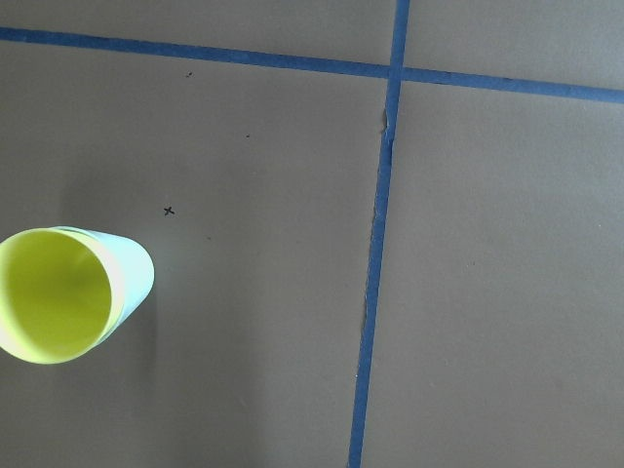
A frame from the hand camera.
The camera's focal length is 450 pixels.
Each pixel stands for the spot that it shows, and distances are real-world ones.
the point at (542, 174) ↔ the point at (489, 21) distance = 12.6 centimeters
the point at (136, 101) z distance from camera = 34.6 centimeters
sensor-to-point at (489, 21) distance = 35.0 centimeters
